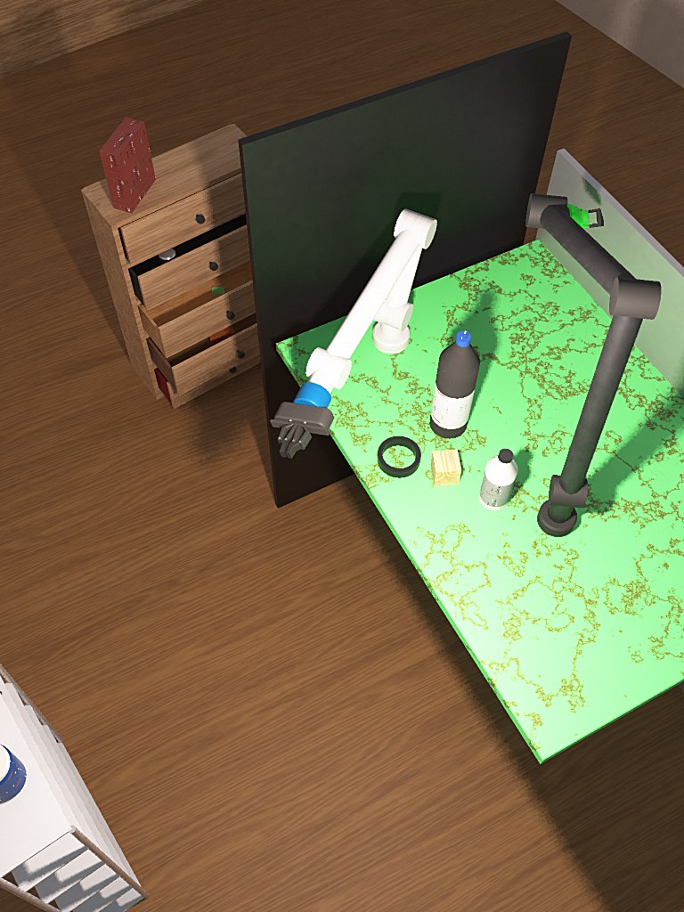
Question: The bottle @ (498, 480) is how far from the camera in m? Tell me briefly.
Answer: Close to 1.95 m.

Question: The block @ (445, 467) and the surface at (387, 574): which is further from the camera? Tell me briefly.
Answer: the surface at (387, 574)

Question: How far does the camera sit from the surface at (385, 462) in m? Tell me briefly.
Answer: The depth is 2.09 m.

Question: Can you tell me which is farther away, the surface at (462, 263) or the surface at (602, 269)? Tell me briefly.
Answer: The surface at (462, 263), it's more distant.

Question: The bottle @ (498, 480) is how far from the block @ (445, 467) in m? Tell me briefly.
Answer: It's about 0.14 m.

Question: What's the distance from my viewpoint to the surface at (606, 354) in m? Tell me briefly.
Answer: I'd say 1.61 m.

